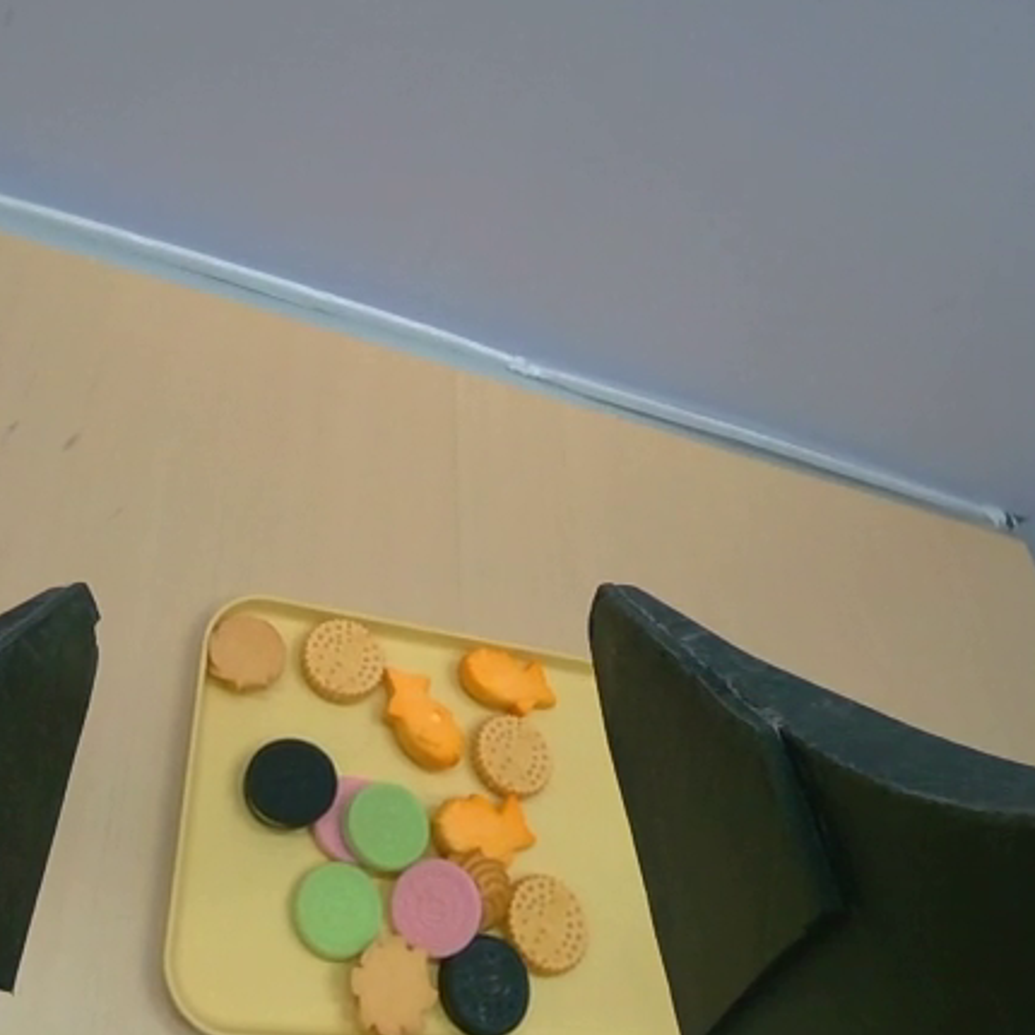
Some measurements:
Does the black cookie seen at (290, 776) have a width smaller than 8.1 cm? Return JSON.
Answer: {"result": true}
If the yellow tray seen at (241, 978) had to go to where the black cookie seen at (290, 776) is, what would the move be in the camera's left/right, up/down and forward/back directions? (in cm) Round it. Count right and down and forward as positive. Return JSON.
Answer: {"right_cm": 2, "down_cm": -8, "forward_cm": 5}
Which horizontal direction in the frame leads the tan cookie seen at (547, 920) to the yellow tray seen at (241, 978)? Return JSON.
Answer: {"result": "left"}
